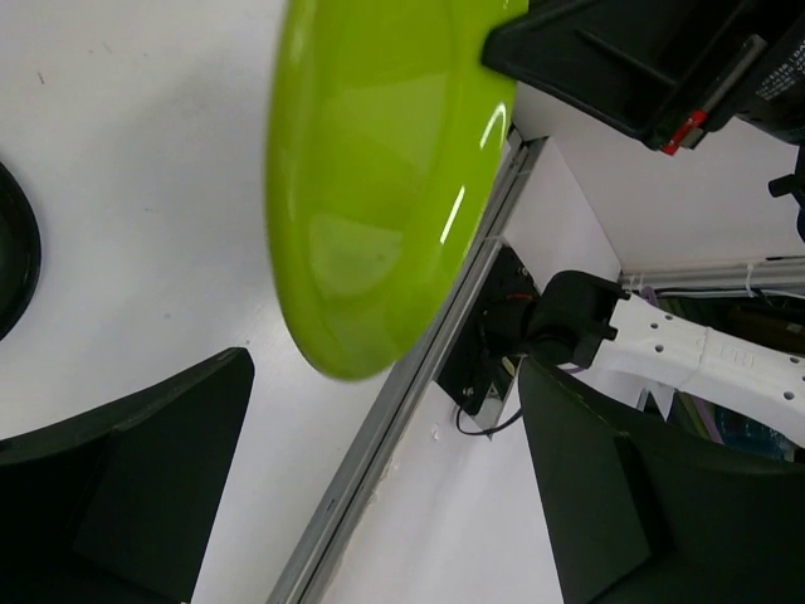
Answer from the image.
Query: I need the distance from the fingertips to the lime green plate near <390, 125>.
Result: 7.7 cm
